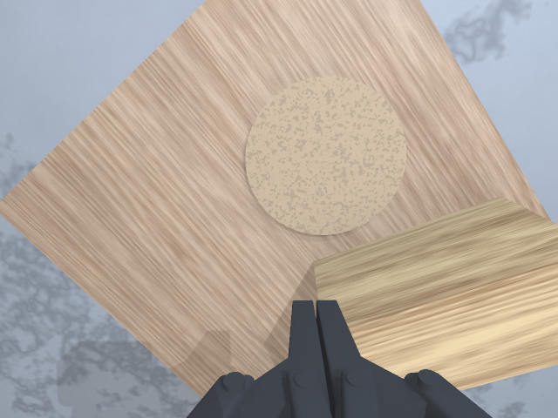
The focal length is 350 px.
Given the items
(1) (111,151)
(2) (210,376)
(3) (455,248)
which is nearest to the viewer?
(3) (455,248)

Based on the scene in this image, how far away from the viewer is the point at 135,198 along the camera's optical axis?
22.6 centimetres

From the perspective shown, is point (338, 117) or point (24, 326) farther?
point (24, 326)

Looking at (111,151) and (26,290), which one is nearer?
(111,151)

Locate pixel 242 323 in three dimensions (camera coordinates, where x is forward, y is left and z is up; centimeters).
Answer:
(25.5, 2.6, -8.4)

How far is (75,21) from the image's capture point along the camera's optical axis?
194 mm

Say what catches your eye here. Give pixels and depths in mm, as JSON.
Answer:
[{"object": "block", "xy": [453, 294], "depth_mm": 156}, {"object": "coaster", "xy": [325, 155], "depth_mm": 209}]

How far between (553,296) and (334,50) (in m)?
0.161

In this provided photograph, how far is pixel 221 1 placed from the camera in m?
0.188

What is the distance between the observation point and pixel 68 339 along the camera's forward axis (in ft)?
0.872

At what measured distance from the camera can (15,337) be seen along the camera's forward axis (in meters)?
0.267

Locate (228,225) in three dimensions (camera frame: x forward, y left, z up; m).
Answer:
(0.231, 0.033, -0.011)

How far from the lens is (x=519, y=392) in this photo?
0.880 feet

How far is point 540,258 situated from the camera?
0.155 meters

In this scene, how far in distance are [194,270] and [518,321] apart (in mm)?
187

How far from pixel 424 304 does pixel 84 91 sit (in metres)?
0.218

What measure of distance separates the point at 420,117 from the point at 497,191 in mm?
69

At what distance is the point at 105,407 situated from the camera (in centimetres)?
28.8
